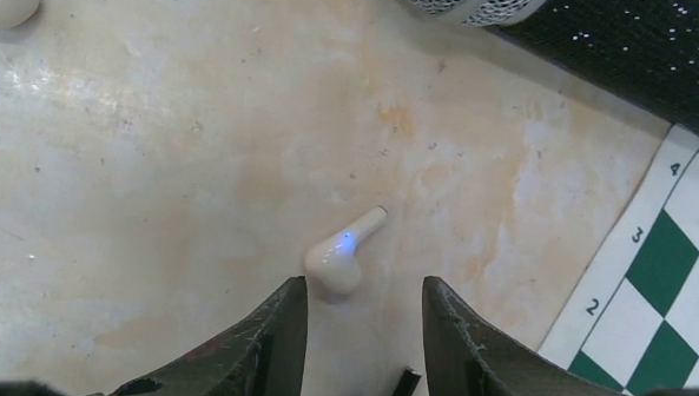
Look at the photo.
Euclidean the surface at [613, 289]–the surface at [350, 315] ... 120 millimetres
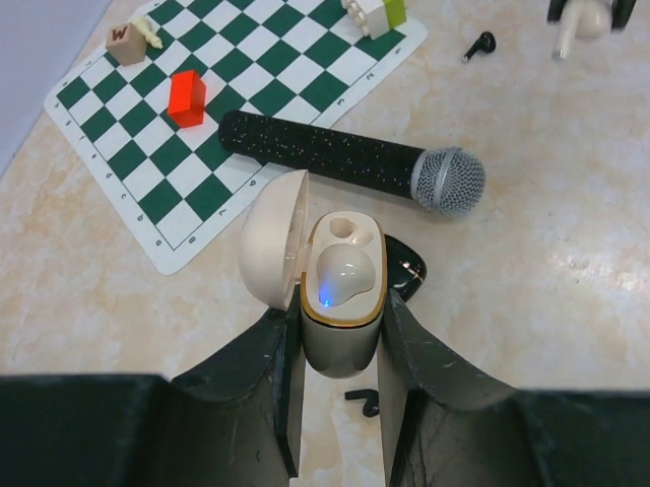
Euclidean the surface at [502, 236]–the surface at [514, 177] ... 51 millimetres
